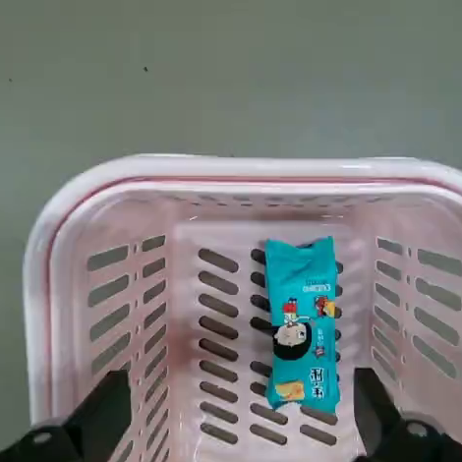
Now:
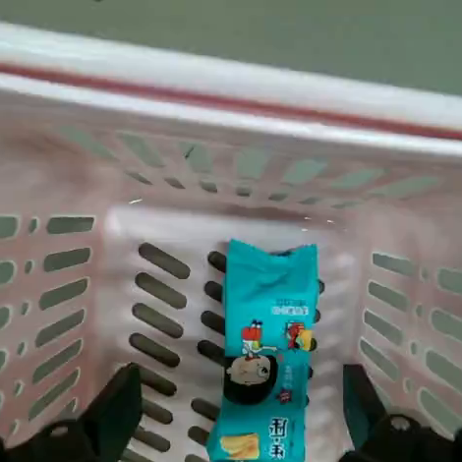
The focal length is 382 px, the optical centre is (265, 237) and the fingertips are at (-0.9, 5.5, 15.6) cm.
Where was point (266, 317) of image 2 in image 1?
[299, 294]
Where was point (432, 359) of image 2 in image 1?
[417, 312]
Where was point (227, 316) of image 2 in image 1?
[270, 296]
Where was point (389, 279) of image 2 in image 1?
[389, 258]
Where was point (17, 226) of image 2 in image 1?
[128, 250]
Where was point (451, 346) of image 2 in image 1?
[427, 302]
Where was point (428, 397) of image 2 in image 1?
[417, 339]
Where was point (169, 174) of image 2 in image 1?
[219, 202]
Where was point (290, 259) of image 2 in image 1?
[313, 249]
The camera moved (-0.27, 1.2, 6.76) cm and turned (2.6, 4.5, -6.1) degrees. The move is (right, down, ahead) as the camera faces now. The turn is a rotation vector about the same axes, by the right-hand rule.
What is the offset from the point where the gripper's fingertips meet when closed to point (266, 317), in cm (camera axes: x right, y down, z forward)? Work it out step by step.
Same point in image 1: (299, 294)
Lens distortion: small
Corrected for the turn = (299, 294) rotated by (-2.6, -4.5, 6.1) degrees = (262, 313)
Parallax in x = 262 - 266 = -4 px, too small to triangulate
Depth ≈ 19.8 cm
Right of the camera = (x - centre x) × depth / focal length = (266 - 265) × 19.8 / 382 = 0.1 cm
Down from the camera = (y - centre y) × depth / focal length = (317 - 237) × 19.8 / 382 = 4.1 cm
Offset = (right, down, depth) - fingertips = (0.1, 4.1, 19.8) - (-0.9, 5.5, 15.6) = (1.0, -1.4, 4.2) cm
Between the fingers? no
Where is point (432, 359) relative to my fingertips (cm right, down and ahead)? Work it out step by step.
Same point in image 1: (417, 312)
Lens distortion: small
Corrected for the turn = (417, 312) rotated by (-2.6, -4.5, 6.1) degrees = (375, 342)
Parallax in x = 375 - 432 = -57 px
Pixels from centre = 375 - 265 = 110 px
Depth = (focal length × move right - pixels from centre × move ahead) / parallax = (382 × (-0.27) - 110 × 6.76) / (-57) = (-103.14 - 743.6) / (-57) = -846.74 / (-57) = 14.9 cm
Right of the camera = (x - centre x) × depth / focal length = (432 - 265) × 14.9 / 382 = 6.5 cm
Down from the camera = (y - centre y) × depth / focal length = (359 - 237) × 14.9 / 382 = 4.8 cm
Offset = (right, down, depth) - fingertips = (6.5, 4.8, 14.9) - (-0.9, 5.5, 15.6) = (7.4, -0.7, -0.7) cm
Between the fingers? no
